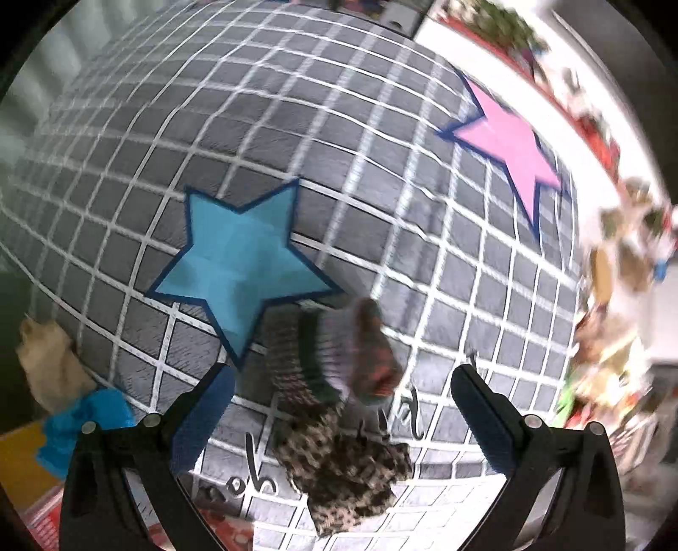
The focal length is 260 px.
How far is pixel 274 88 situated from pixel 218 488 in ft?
1.117

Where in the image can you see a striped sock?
[334,356]

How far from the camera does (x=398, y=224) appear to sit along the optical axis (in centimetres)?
18.6

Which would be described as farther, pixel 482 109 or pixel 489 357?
pixel 482 109

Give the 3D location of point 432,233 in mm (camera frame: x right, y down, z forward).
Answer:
(71, -44, 192)

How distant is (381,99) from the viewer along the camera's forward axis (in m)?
0.193

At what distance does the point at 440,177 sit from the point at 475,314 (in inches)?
4.67

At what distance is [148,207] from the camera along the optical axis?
0.152m

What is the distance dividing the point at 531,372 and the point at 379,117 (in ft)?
0.928

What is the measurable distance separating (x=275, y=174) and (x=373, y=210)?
0.076 meters

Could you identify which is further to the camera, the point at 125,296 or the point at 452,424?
the point at 452,424

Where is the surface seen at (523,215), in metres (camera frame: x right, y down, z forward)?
(0.188, -0.076, 0.214)

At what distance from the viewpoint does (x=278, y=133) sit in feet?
0.571

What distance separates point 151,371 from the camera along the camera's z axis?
0.479ft

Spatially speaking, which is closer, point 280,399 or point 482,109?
point 280,399

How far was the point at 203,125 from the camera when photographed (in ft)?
0.534

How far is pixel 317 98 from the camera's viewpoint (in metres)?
0.181

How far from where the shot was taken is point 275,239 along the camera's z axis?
16.9cm

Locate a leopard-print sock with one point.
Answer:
[348,479]
